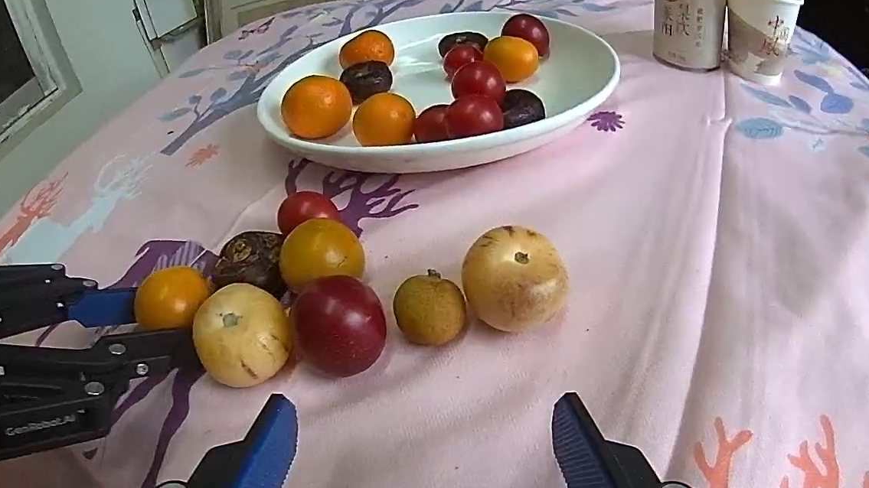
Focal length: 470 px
I need the paper cup at the small red tomato at 302,206. Do I move it left or right in the picture?
1: right 2: left
Answer: 2
In the image, to move the small red tomato at 302,206 to the paper cup, is the direction down or up?
1: down 2: up
Answer: 2
Using the paper cup as the anchor, which vertical direction in the image is the tan fruit at 429,307? Pick up or down.
1: down 2: up
Answer: 1
With fingers that open to 0.49 inches, is the tan fruit at 429,307 too wide for the gripper to close around it?
1: Yes 2: No
Answer: 1
